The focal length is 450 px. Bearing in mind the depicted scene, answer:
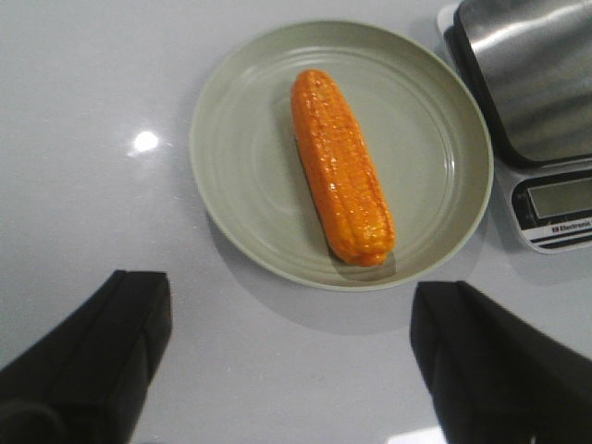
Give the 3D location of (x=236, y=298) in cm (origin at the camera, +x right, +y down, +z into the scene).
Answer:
(-3.7, 5.9, 27.9)

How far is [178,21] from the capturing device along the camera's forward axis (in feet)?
1.148

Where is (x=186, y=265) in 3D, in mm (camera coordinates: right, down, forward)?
(-69, 40, 282)

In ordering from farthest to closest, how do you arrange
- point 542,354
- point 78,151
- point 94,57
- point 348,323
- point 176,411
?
1. point 94,57
2. point 78,151
3. point 348,323
4. point 176,411
5. point 542,354

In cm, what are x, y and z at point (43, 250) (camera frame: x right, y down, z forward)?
(-15.3, 2.9, 27.6)

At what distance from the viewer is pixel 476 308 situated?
0.093 m

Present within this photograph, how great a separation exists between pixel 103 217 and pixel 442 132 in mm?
237

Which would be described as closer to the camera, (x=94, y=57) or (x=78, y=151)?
(x=78, y=151)

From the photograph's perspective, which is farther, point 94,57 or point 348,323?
point 94,57

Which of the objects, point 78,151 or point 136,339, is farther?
point 78,151

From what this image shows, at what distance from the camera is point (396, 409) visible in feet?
0.876

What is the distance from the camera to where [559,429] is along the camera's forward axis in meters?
0.069

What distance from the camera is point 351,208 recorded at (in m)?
0.261

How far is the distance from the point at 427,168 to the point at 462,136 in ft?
0.107

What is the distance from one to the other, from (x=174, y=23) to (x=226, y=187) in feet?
0.481

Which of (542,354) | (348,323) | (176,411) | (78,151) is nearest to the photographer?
(542,354)

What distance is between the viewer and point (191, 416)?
254mm

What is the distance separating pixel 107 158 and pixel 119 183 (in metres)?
0.020

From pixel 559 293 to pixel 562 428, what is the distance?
0.273 metres

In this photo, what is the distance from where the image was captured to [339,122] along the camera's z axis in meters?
0.280

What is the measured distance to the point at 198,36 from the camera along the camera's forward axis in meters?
0.346

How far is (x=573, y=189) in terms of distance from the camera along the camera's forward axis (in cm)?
30.6

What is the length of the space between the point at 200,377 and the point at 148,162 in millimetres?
141
